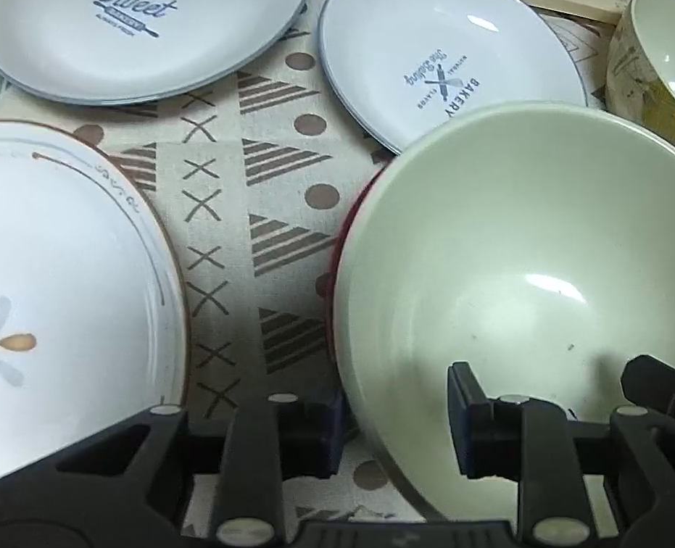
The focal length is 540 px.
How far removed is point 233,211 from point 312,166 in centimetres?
4.9

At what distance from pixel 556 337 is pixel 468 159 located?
0.080 meters

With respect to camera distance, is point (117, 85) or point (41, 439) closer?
point (41, 439)

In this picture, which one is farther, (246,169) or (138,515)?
(246,169)

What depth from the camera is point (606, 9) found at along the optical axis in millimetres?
365

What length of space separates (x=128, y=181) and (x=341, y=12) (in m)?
0.158

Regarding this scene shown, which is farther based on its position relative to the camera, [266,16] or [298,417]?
[266,16]

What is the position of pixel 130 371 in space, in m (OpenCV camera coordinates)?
(-0.089, 0.042, 0.218)

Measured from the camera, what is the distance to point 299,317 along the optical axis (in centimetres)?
25.4

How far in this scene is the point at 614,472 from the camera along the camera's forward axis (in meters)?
0.083

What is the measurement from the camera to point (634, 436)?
8.0 centimetres

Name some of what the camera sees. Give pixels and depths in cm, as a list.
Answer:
- large pale green bowl [554, 270]: 19.7 cm

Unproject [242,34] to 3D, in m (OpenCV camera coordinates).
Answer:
(-0.057, -0.135, 0.282)

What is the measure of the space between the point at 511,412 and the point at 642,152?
0.371ft

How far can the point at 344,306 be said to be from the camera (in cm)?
13.9

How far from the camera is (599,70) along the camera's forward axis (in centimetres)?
36.7

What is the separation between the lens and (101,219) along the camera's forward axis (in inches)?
8.94

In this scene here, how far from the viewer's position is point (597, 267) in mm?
191
